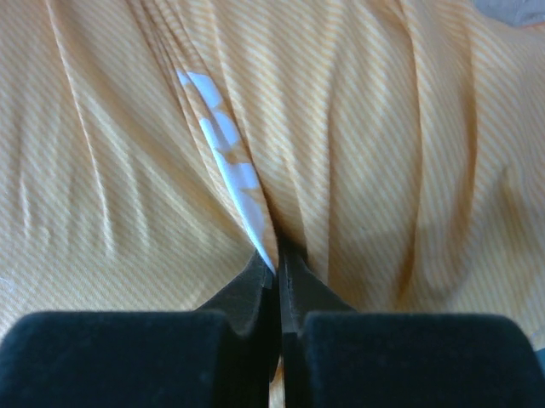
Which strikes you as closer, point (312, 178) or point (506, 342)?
point (506, 342)

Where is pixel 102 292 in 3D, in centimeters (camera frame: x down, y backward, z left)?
(3.5, -14.6, 6.7)

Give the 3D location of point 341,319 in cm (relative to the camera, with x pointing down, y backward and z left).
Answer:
(1.1, -3.4, -0.6)

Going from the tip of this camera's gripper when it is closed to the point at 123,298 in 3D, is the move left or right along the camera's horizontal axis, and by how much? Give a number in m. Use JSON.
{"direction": "left", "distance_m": 0.061}

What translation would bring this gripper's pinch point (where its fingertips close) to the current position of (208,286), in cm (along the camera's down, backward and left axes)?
(1.4, 0.6, 2.7)

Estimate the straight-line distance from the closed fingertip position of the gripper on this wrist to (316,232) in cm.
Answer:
2.8

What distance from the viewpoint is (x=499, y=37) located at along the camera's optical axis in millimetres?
125

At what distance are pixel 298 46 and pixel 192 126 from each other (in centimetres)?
4.7

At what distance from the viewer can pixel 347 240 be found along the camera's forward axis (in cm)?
13.0

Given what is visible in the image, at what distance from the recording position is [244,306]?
0.267 feet

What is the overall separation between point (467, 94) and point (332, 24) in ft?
0.172

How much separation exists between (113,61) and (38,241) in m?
0.074

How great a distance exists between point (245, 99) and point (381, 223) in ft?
0.209

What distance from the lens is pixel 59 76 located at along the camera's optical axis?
14.1 centimetres

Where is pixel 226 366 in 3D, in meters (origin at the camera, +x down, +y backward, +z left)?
(0.017, -0.038, 0.005)

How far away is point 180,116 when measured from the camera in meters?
0.137

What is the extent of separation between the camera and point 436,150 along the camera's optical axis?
0.399 feet

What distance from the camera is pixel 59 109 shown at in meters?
0.140

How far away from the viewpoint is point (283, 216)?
5.15 inches

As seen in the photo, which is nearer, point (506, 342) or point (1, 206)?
point (506, 342)

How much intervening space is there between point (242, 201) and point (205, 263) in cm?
3.0

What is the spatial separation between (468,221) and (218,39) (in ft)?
0.352

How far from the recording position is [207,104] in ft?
0.435
